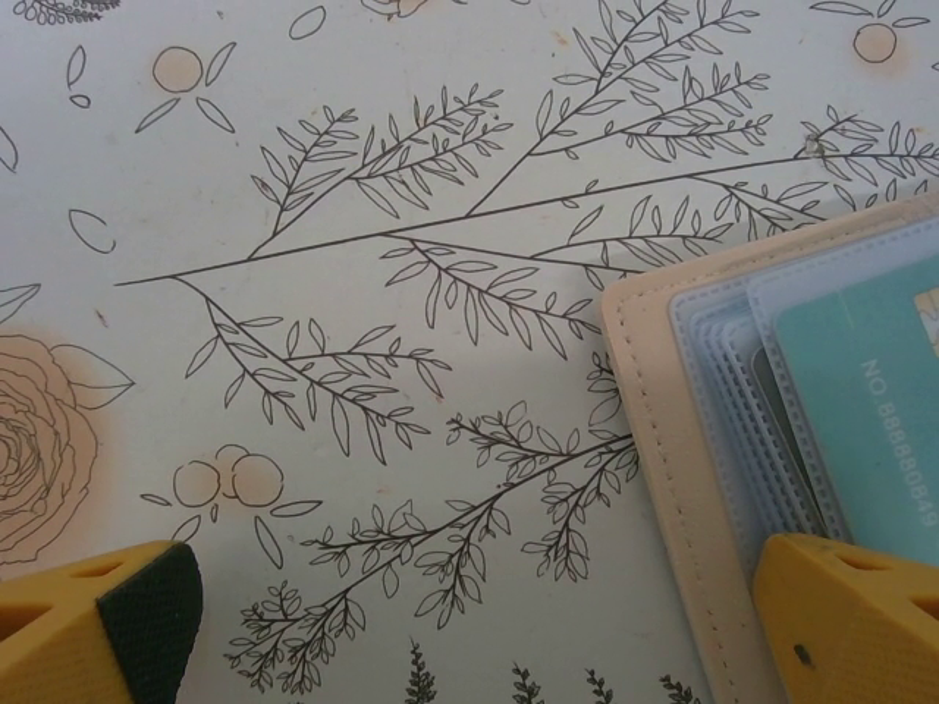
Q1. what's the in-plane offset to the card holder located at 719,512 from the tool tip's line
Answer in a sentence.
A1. Correction is 0.041 m right and 0.006 m up.

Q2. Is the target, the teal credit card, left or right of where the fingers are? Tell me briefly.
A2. Right, as far as I can tell.

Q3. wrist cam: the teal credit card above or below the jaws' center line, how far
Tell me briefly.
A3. 0.033 m up relative to the gripper axis.

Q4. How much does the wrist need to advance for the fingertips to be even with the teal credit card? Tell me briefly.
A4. Around 0.015 m forward.

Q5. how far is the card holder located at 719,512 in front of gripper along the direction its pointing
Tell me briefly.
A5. Approx. 0.007 m.

